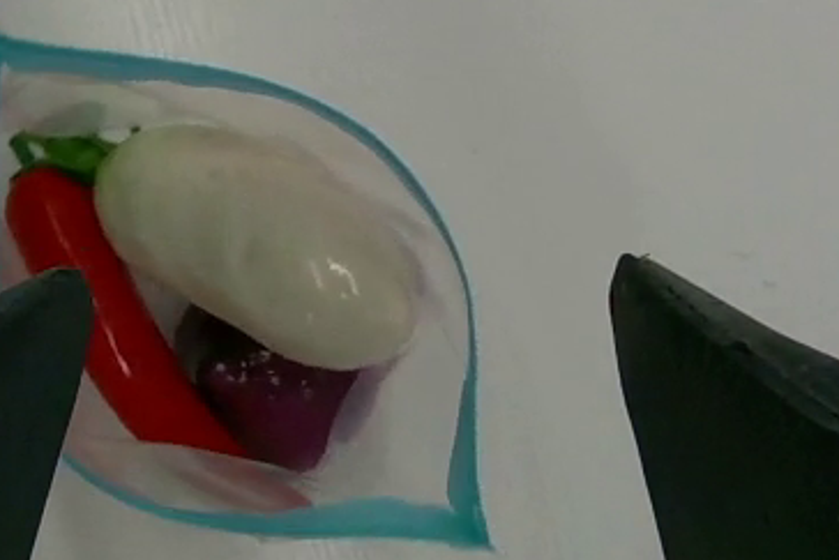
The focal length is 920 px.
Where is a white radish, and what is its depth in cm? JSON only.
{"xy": [220, 215], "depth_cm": 28.1}
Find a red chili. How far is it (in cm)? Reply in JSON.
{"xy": [132, 365], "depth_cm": 29.3}
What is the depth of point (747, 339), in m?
0.10
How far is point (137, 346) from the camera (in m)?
0.29
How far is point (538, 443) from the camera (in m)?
0.39
